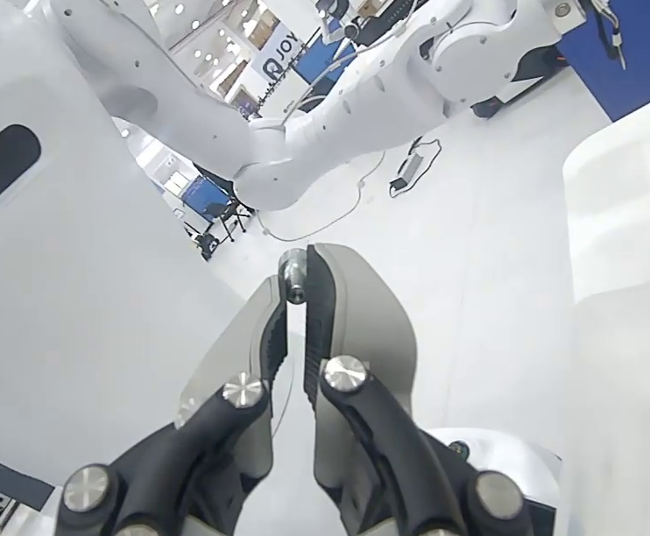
how much farther point x=273, y=167 is than point x=254, y=332: 46.9 cm
point x=180, y=532 depth estimate: 6.1 cm
point x=3, y=190 depth from viewpoint: 21.4 cm
point x=337, y=104 depth value: 50.7 cm
point x=337, y=104 → point x=585, y=275 length: 33.0 cm
point x=585, y=275 camera depth: 46.7 cm
